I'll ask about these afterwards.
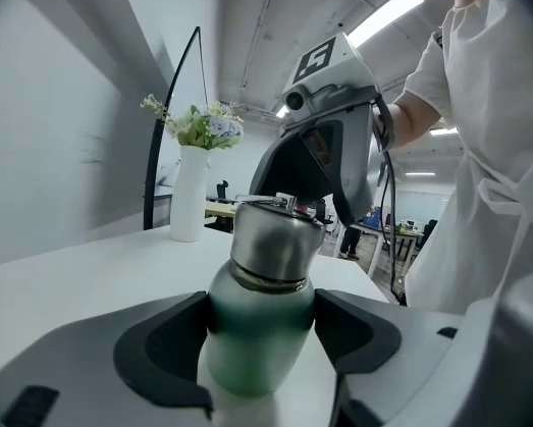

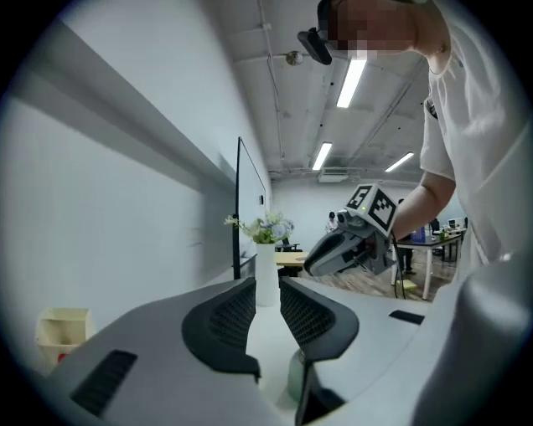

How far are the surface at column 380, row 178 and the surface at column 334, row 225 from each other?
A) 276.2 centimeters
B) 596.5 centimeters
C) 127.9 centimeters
A) 276.2 centimeters
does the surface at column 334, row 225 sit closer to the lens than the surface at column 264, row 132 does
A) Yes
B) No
B) No
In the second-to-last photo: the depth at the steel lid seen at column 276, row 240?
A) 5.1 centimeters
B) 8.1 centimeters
B) 8.1 centimeters
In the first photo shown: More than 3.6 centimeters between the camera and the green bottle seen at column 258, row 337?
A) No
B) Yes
B) Yes
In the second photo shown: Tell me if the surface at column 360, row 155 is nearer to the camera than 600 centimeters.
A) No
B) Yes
B) Yes
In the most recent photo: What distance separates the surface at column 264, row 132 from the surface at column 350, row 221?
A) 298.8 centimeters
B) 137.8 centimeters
A) 298.8 centimeters
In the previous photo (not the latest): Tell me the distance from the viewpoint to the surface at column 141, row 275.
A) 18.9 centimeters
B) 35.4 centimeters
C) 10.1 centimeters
A) 18.9 centimeters
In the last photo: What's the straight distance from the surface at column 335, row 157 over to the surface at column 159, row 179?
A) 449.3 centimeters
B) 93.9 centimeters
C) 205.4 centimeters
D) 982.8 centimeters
A) 449.3 centimeters
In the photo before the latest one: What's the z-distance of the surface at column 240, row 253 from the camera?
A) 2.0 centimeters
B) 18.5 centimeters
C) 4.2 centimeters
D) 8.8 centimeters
D) 8.8 centimeters
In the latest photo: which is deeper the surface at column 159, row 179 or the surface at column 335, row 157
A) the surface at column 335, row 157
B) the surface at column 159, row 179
A) the surface at column 335, row 157
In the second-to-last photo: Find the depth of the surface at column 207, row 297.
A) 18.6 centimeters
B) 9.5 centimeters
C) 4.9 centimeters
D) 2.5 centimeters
B) 9.5 centimeters
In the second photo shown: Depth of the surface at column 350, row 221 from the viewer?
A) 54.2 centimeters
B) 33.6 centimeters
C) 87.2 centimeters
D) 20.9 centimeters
D) 20.9 centimeters
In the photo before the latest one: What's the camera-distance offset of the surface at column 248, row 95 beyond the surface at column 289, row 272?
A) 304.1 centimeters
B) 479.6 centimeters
A) 304.1 centimeters
